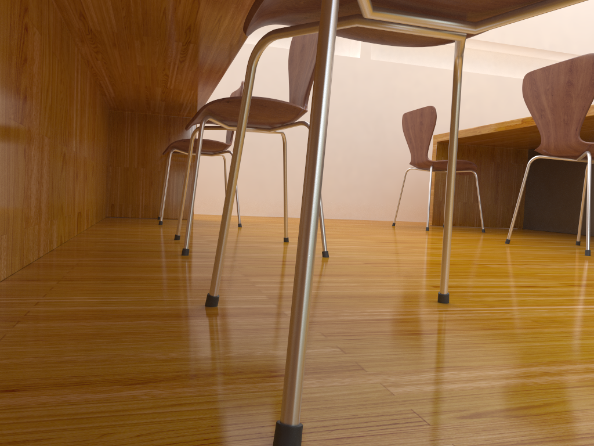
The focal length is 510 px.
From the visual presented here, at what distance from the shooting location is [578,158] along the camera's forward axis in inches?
75.6

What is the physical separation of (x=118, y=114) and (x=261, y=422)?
2.61m

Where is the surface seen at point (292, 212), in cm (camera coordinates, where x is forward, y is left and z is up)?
(377, 3, 8)

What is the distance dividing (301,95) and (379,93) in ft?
8.51

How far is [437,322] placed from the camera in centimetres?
67

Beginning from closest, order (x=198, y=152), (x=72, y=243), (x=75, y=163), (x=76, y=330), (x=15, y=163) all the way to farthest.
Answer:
(x=76, y=330) < (x=15, y=163) < (x=198, y=152) < (x=72, y=243) < (x=75, y=163)

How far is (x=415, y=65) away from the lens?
13.0 ft

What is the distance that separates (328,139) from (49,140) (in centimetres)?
282

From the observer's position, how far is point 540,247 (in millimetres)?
2002

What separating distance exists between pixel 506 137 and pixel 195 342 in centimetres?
290

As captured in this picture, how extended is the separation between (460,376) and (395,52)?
404cm

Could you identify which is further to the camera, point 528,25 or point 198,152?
point 528,25

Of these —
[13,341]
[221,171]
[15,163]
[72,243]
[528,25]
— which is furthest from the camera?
[528,25]

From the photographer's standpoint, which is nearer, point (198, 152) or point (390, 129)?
point (198, 152)

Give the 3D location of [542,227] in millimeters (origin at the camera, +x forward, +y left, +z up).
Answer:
(3456, -1650, -33)

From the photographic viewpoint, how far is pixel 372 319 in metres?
0.66

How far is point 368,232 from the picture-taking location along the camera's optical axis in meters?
2.48

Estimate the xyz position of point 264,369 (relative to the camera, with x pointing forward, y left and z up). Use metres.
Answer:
(0.46, 0.03, -0.13)

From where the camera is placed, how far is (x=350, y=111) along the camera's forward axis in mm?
3850

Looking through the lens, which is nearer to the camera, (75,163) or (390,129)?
(75,163)

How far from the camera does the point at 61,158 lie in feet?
4.31

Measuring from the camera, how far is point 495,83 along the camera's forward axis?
4.17 meters

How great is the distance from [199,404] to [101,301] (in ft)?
1.25
